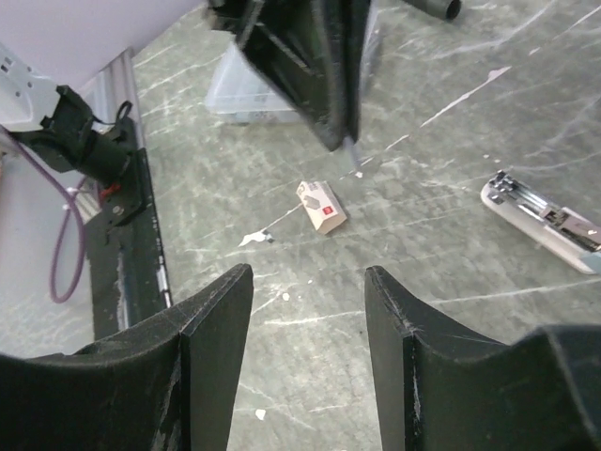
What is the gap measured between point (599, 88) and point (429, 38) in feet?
0.59

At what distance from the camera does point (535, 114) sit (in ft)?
1.14

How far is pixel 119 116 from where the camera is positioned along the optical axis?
25.83 inches

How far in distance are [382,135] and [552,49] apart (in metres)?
0.17

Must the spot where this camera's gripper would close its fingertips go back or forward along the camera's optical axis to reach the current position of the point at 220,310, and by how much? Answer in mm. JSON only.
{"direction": "back", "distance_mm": 42}

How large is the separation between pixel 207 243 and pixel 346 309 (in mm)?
198

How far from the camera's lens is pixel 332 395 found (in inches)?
13.42

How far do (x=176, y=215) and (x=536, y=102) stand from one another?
422 millimetres

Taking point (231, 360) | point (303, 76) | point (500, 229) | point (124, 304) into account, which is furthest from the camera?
point (124, 304)

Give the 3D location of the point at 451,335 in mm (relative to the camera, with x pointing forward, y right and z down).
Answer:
(80, 30, 22)

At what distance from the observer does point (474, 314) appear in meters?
0.31

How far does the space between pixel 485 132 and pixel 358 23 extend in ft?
0.68

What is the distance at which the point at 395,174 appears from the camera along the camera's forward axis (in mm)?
393

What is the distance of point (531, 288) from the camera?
29.6 cm

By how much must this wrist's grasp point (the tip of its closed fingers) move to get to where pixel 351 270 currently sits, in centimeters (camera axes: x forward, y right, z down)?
(22.8, 4.5, 2.3)

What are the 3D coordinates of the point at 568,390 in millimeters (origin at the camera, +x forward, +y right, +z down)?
(31, 21, 13)

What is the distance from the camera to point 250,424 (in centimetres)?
36.8

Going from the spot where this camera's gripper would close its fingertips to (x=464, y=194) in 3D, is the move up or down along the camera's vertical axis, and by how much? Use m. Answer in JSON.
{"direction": "up", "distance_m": 0.045}

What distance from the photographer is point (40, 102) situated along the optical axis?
1.557 ft

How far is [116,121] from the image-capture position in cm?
65.6

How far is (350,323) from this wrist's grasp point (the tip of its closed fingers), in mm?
223

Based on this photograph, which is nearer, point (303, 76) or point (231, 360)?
point (231, 360)

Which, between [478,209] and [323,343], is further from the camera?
[323,343]

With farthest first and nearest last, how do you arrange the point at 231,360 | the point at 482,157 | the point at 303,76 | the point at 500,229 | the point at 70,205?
1. the point at 70,205
2. the point at 482,157
3. the point at 500,229
4. the point at 303,76
5. the point at 231,360

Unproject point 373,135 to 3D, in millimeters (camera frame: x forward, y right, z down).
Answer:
(424, 77, -94)

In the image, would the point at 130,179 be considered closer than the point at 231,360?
No

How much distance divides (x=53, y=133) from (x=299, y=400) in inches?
16.25
